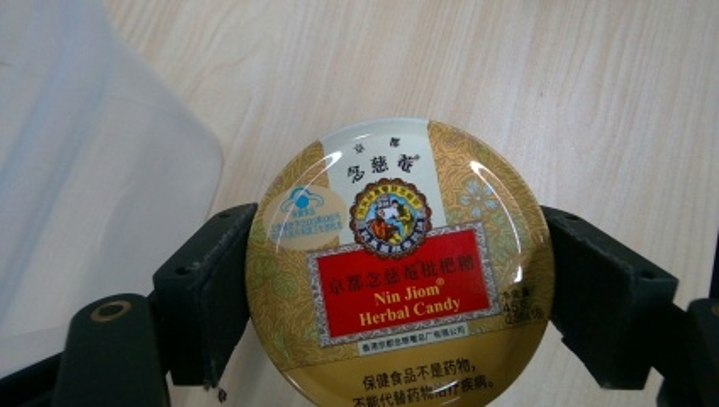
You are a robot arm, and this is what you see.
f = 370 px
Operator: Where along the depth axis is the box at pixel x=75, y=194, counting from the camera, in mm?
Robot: 171 millimetres.
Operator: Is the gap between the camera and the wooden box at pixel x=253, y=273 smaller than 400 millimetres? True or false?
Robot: No wooden box in view, so I can't say.
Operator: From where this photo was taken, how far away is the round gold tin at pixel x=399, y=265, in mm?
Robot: 80 millimetres.
